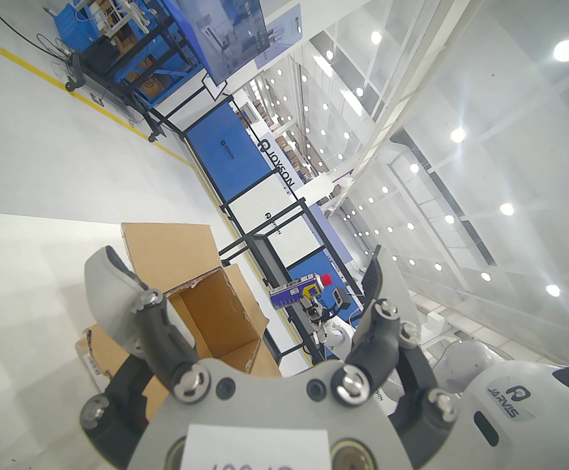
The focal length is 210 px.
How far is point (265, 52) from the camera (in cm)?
294.8
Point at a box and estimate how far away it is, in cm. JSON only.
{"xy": [176, 258], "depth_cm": 39.6}
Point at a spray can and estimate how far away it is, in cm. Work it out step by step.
Location: (309, 286)
Edges: (271, 299), (331, 278)
Span in the image = sqrt((331 - 271)^2 + (299 - 278)^2) = 64 px
True span ≈ 19.1 cm
Distance from the camera = focal length * true span / span in the image = 210 * 19.1 / 64 = 62.7 cm
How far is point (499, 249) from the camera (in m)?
4.084
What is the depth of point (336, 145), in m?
6.005
